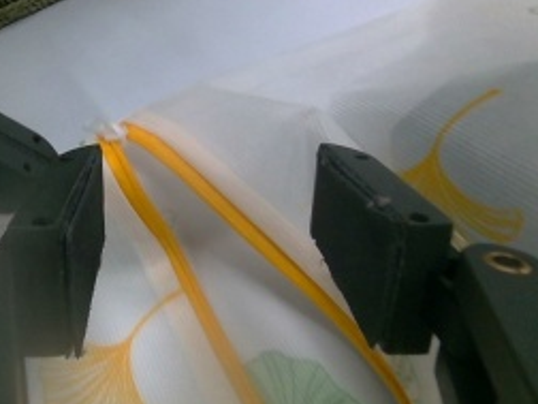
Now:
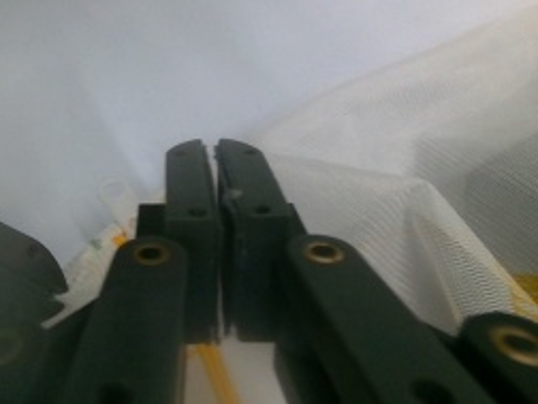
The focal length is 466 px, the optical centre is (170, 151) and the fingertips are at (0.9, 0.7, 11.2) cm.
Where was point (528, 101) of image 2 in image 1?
[417, 59]
